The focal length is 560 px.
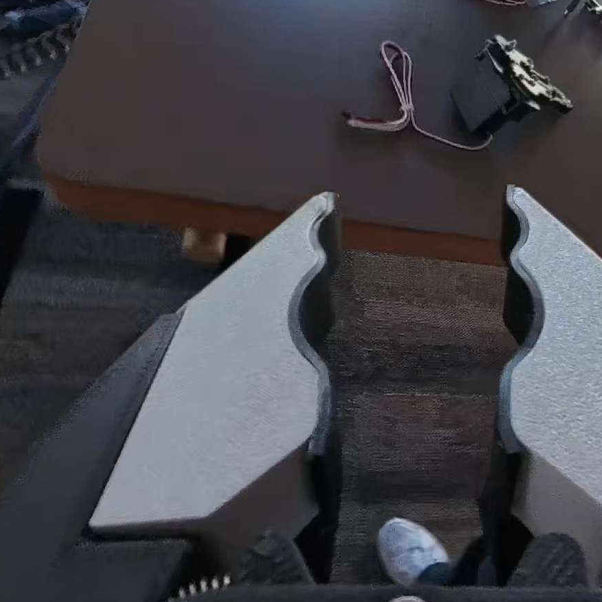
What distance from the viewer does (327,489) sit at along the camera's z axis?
83mm

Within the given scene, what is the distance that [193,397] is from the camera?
85mm

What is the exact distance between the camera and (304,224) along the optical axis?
120mm

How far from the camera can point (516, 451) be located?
2.70 inches

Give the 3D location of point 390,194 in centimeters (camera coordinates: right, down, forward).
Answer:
(5.8, -6.7, 33.3)

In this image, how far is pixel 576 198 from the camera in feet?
1.161

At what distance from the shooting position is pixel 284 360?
8.8 cm

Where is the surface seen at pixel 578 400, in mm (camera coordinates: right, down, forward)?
(39, 14, 72)

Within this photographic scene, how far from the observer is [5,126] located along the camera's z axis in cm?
156.0

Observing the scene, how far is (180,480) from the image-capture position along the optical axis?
75 mm

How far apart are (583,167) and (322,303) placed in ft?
1.139

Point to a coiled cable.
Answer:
[13,56]
